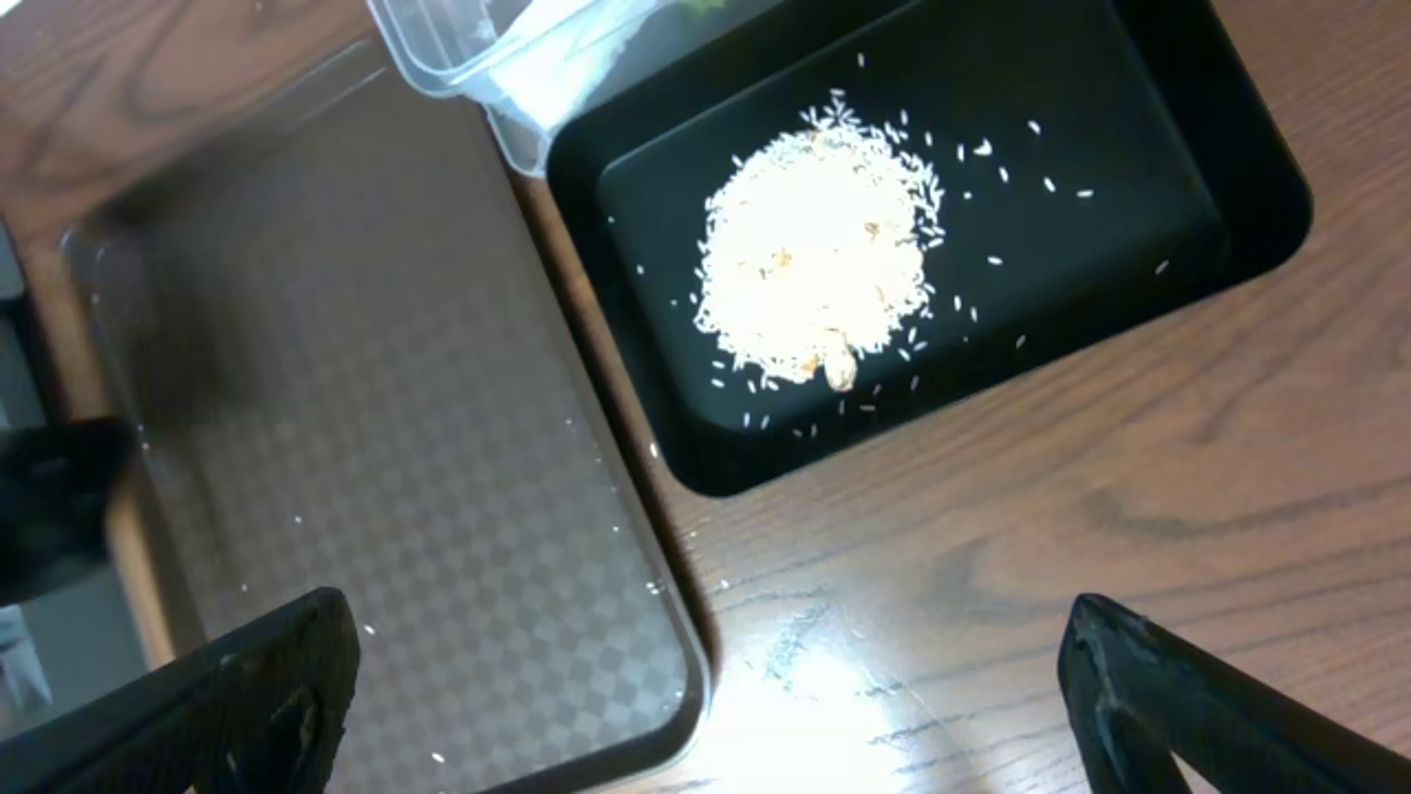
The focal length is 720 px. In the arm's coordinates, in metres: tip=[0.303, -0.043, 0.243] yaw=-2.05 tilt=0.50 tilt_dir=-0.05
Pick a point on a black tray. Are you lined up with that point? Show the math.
Black tray: pixel (1118, 69)
Where the gripper would land: (817, 479)
Gap right in the picture ≈ 0.130 m
Gap up in the picture ≈ 0.184 m
Picture right, in the arm's axes = (cos(yaw), sin(yaw)) = (cos(-2.05), sin(-2.05)) = (-0.461, -0.887)
Picture up, in the arm's axes = (-sin(yaw), cos(yaw)) = (0.887, -0.461)
Move = gap right · picture right + gap up · picture up = 0.130 · (-0.461, -0.887) + 0.184 · (0.887, -0.461) = (0.103, -0.200) m
Target = tip + move = (0.303, -0.043) + (0.103, -0.200) = (0.406, -0.243) m
Length of the move = √(0.103² + (-0.200)²) = 0.225 m
Lined up (within 0.02 m)? 0.225 ≥ 0.02, so no
